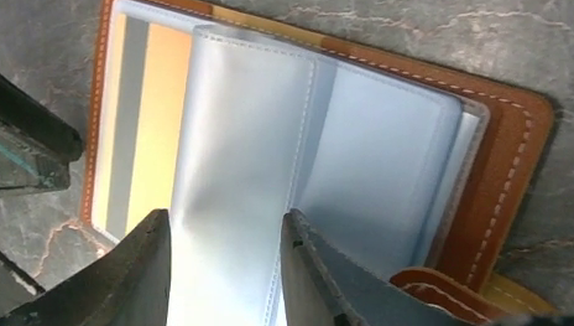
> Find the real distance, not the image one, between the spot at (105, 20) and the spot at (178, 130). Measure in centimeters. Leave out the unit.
5.9
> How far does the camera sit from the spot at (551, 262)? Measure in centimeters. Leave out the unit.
12.3
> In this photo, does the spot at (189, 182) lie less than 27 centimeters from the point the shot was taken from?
yes
